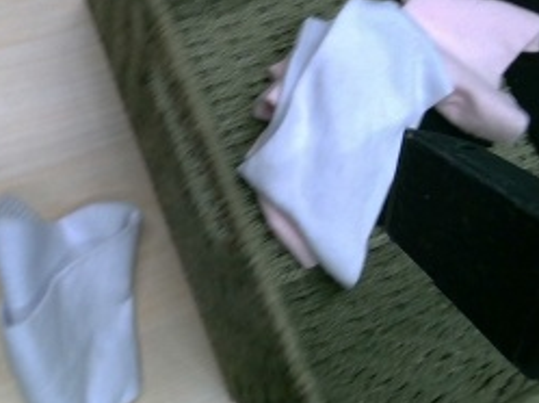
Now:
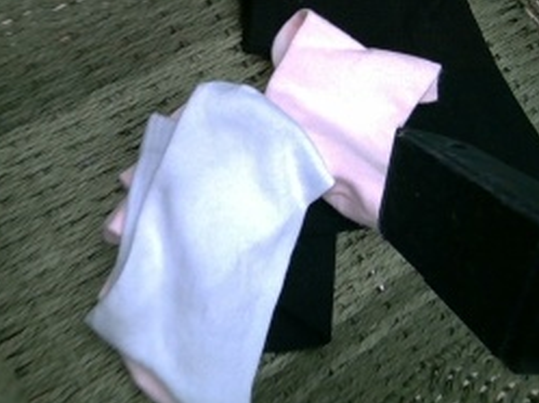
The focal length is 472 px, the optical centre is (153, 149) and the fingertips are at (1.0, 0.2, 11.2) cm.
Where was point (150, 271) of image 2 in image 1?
[298, 134]
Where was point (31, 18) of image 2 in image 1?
out of view
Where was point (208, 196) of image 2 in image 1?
[352, 81]
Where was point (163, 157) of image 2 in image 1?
[318, 47]
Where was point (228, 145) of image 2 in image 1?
[371, 45]
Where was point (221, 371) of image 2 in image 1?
[347, 221]
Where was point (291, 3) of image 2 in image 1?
out of view
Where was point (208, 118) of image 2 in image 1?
[359, 20]
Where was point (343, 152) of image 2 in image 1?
[461, 71]
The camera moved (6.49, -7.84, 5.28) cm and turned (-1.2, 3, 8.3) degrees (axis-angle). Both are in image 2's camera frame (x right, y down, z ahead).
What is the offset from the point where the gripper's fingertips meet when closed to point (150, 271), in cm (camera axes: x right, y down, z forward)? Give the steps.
In image 1: (298, 134)
Lens distortion: small
With the camera's turn undone = (298, 134) rotated by (1.2, -3, -8.3) degrees = (267, 106)
Parallax in y = 106 − 271 = -165 px
Pixels from centre = 106 − 149 = -43 px
Depth = (focal length × move down − pixels from centre × move ahead) / parallax = (472 × (-7.84) − (-43) × 5.28) / (-165) = (-3700.48 − (-227.04)) / (-165) = -3473.44 / (-165) = 21.1 cm
Right of the camera = (x − centre x) × depth / focal length = (150 − 153) × 21.1 / 472 = -0.1 cm
Down from the camera = (y − centre y) × depth / focal length = (271 − 149) × 21.1 / 472 = 5.5 cm
Offset = (right, down, depth) − fingertips = (-0.1, 5.5, 21.1) − (1.0, 0.2, 11.2) = (-1.1, 5.3, 9.9) cm
Between the fingers? no
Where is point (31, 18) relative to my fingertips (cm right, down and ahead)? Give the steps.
In image 1: out of view, so can't triangulate
Estimated depth ≈ 23.0 cm
Right of the camera = (x − centre x) × depth / focal length = (31 − 153) × 23.0 / 472 = -5.9 cm
Down from the camera = (y − centre y) × depth / focal length = (18 − 149) × 23.0 / 472 = -6.4 cm
Offset = (right, down, depth) − fingertips = (-5.9, -6.4, 23.0) − (1.0, 0.2, 11.2) = (-6.9, -6.6, 11.8) cm
Between the fingers? no
